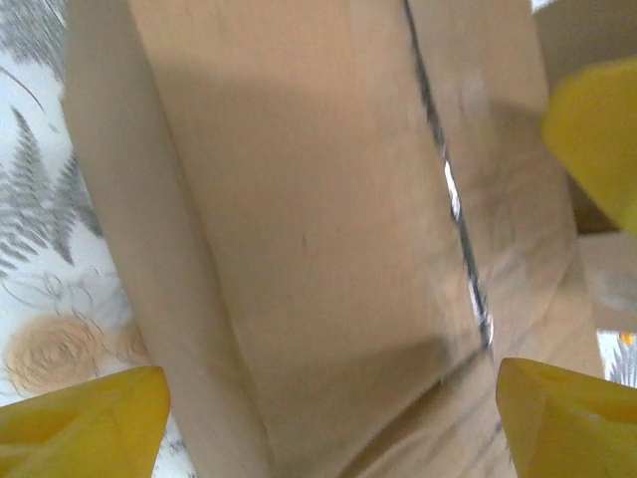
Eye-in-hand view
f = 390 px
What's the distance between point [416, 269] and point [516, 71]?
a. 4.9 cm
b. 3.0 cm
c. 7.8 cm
c
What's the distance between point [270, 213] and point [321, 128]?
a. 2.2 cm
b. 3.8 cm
a
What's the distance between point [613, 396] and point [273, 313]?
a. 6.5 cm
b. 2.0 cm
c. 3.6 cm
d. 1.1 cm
a
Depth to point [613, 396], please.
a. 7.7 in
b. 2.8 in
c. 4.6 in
b
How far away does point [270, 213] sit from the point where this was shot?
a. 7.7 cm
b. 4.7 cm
a
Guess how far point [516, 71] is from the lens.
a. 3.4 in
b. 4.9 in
b
